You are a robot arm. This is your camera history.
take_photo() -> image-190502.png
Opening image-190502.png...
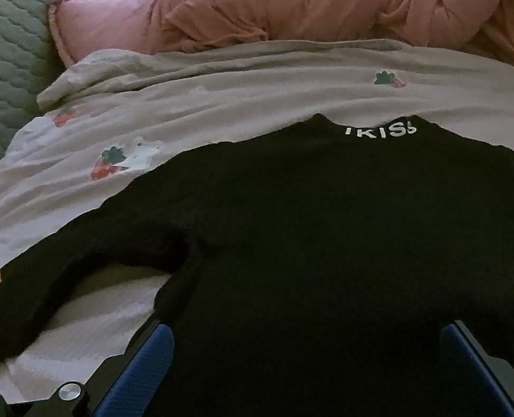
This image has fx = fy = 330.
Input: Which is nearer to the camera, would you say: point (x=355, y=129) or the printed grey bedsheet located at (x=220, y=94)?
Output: point (x=355, y=129)
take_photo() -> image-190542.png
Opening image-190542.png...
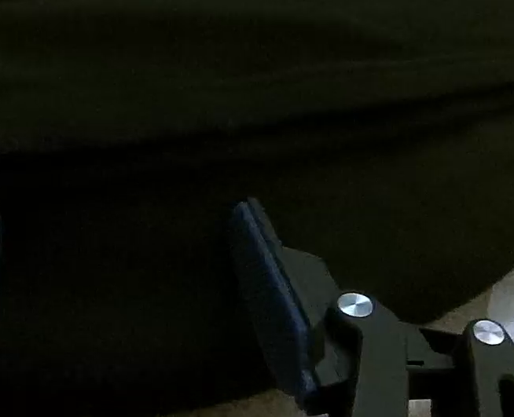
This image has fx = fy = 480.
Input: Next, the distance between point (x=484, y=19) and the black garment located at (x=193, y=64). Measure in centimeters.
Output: around 15.3 centimetres
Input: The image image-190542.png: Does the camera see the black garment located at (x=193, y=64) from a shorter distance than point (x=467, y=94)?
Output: yep
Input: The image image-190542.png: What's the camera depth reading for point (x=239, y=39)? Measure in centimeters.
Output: around 15.0 centimetres
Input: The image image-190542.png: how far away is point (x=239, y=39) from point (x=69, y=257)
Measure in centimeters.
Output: around 8.6 centimetres
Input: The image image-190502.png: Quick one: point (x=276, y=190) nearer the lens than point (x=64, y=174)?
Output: yep
